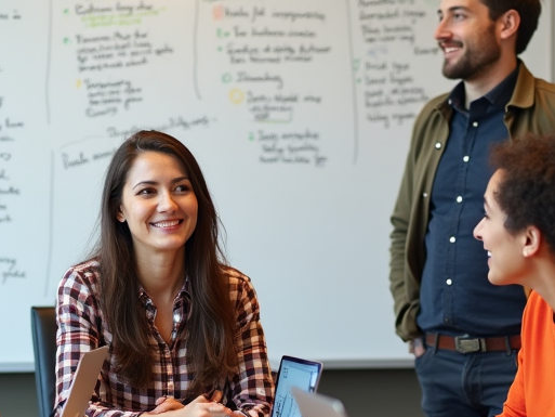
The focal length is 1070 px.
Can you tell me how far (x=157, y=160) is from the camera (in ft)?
8.84

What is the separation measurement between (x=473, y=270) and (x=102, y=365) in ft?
3.93

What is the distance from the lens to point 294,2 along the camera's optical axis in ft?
12.7

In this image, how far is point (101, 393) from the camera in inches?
95.5

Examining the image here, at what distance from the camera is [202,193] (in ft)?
8.91

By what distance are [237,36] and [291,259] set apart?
2.68 feet

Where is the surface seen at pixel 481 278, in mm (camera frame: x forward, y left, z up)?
(3029, -575, -199)

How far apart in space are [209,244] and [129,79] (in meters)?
1.27

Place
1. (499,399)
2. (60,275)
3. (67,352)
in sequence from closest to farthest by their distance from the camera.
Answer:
(67,352) → (499,399) → (60,275)

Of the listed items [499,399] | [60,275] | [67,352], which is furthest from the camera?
[60,275]

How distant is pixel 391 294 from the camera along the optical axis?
372cm

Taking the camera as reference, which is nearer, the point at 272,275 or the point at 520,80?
the point at 520,80

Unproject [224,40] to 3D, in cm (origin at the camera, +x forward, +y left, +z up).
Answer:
(382, 19, 59)

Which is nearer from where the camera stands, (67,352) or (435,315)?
(67,352)

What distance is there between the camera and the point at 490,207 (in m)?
2.10

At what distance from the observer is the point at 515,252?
2011mm

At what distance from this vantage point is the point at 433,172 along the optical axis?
10.6 feet

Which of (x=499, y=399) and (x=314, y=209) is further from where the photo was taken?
(x=314, y=209)

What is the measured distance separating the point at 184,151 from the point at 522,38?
1.17m

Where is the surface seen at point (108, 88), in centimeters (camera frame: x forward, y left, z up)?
(376, 60, 42)

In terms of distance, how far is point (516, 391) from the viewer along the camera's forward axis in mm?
2154

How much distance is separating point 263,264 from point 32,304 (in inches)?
32.3

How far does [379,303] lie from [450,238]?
29.8 inches
